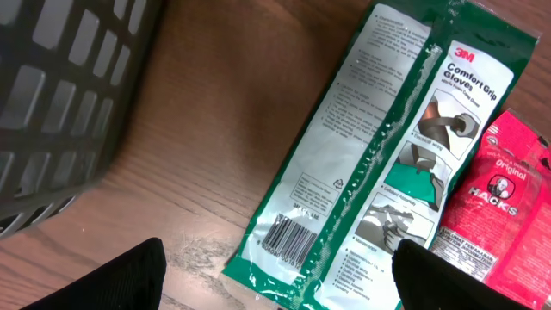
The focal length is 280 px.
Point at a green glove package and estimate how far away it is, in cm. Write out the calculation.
Location: (435, 60)
Endpoints: (310, 116), (448, 192)
Apparent size = √((448 − 310)² + (192 − 116)²) = 158 px
Real size ≈ 12.6 cm
Distance = focal length × real size ÷ apparent size = 280 × 12.6 ÷ 158 = 22.3 cm
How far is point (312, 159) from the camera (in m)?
0.225
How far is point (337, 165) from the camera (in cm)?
22.4
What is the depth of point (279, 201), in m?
0.225
